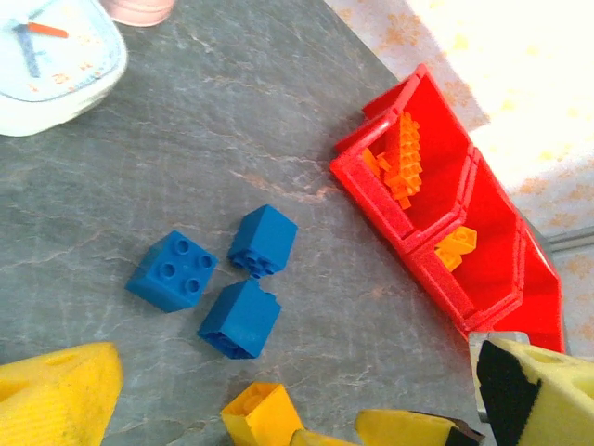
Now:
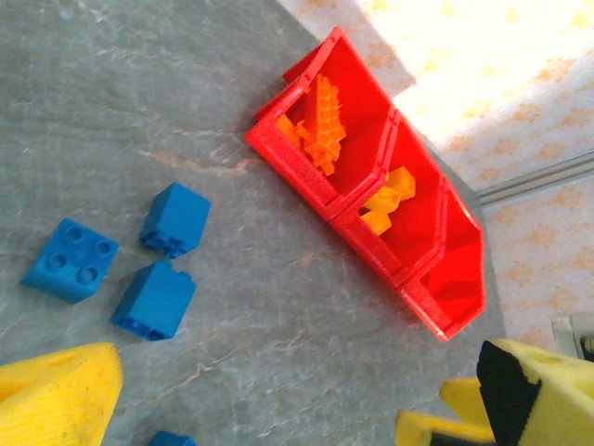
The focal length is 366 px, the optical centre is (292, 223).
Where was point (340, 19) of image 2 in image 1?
[418, 57]
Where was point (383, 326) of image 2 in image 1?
[450, 371]
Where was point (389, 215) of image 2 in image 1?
[462, 255]
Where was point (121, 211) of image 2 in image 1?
[213, 228]
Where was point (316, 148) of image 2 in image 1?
[397, 181]
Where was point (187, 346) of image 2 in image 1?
[263, 367]
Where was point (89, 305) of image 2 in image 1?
[180, 316]
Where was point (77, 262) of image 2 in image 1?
[183, 273]
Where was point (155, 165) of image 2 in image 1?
[245, 187]
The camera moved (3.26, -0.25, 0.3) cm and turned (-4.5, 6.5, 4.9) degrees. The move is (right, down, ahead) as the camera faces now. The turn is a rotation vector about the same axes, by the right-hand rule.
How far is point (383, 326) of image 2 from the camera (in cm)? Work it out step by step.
Same point in image 1: (450, 371)
Lens distortion: small
Corrected for the turn = (450, 371) rotated by (4.5, -6.5, -4.9) degrees = (409, 322)
Parallax in x = 409 - 383 = 26 px
Pixels from centre = 409 - 292 = 117 px
Depth = (focal length * move right - pixels from centre * move ahead) / parallax = (366 * 3.26 - 117 * 0.3) / 26 = (1193.16 - 35.1) / 26 = 1158.06 / 26 = 44.5 cm
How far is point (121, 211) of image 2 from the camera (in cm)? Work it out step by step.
Same point in image 1: (213, 228)
Lens distortion: small
Corrected for the turn = (213, 228) rotated by (4.5, -6.5, -4.9) degrees = (168, 208)
Parallax in x = 168 - 121 = 47 px
Pixels from centre = 168 - 292 = -124 px
Depth = (focal length * move right - pixels from centre * move ahead) / parallax = (366 * 3.26 - (-124) * 0.3) / 47 = (1193.16 - (-37.2)) / 47 = 1230.36 / 47 = 26.2 cm
